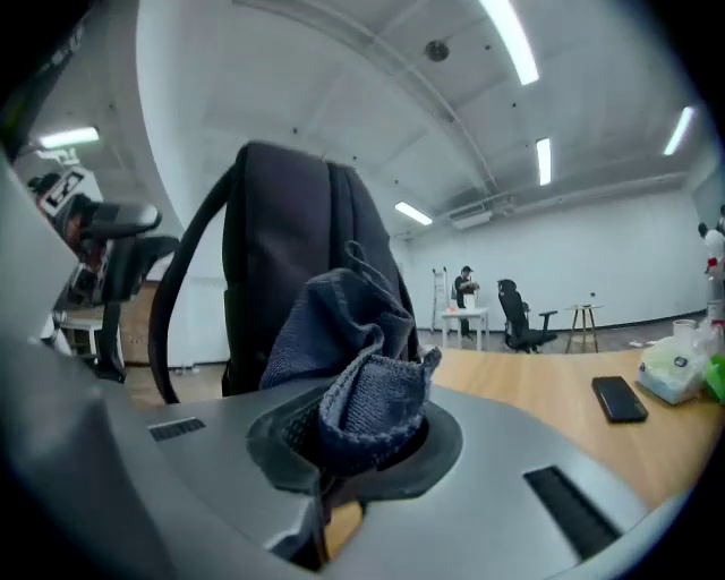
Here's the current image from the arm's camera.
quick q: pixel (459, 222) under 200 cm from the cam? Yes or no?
No.
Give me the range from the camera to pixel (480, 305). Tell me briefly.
The range from the camera to pixel (480, 305) is 360 cm.
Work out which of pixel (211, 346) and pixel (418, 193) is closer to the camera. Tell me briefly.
Between pixel (211, 346) and pixel (418, 193), the one more in the foreground is pixel (211, 346).
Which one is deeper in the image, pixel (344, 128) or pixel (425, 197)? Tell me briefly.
From the camera's viewpoint, the farther of pixel (425, 197) and pixel (344, 128) is pixel (425, 197).
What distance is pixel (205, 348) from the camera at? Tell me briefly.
Pixel (205, 348) sits 211 cm from the camera.
